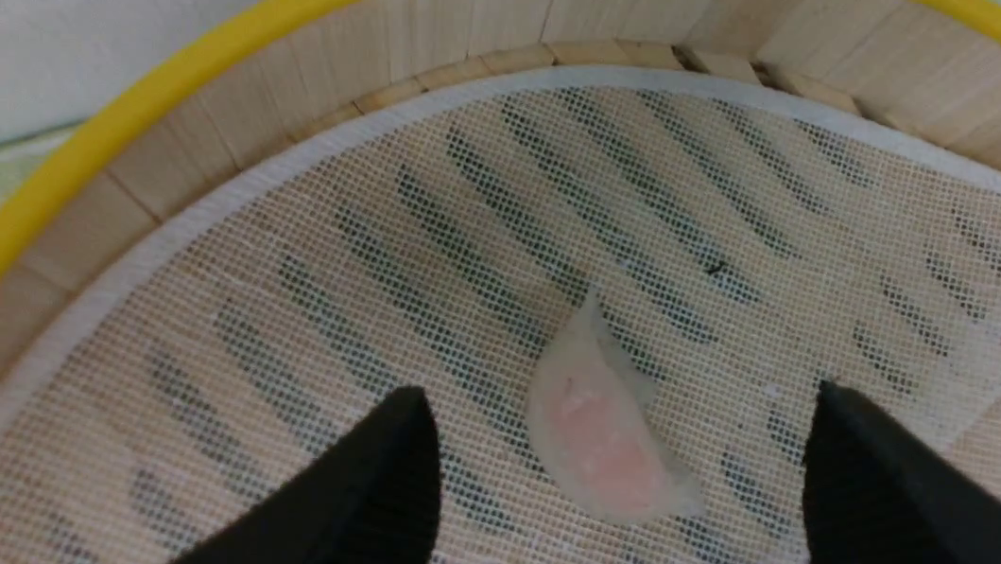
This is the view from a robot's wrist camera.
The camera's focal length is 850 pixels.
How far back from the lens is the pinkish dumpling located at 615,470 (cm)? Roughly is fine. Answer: Approximately 16cm.
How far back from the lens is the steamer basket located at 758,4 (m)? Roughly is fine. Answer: Approximately 0.17m.
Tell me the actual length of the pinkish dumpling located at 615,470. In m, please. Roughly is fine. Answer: Approximately 0.04m.
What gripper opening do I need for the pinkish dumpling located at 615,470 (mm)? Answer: Approximately 25mm.
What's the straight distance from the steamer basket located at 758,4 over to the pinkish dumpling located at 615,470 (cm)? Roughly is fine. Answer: Approximately 9cm.
